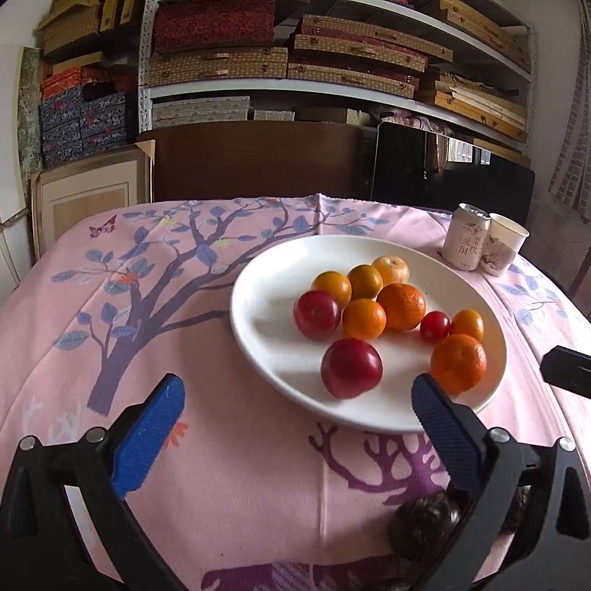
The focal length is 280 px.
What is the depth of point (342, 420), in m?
0.143
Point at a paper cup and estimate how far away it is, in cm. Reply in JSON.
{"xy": [506, 237], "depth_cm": 32.0}
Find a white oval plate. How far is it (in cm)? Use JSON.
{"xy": [274, 280], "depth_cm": 27.6}
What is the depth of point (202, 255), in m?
0.339
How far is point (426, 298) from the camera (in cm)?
29.5
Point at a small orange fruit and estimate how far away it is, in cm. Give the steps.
Pixel: (363, 318)
Edge pixels: (342, 319), (386, 319)
Apparent size = 386 − 342 = 44 px
True size ≈ 3.6 cm
Distance from the camera = focal length × true size ÷ apparent size = 280 × 3.6 ÷ 44 = 22.9 cm
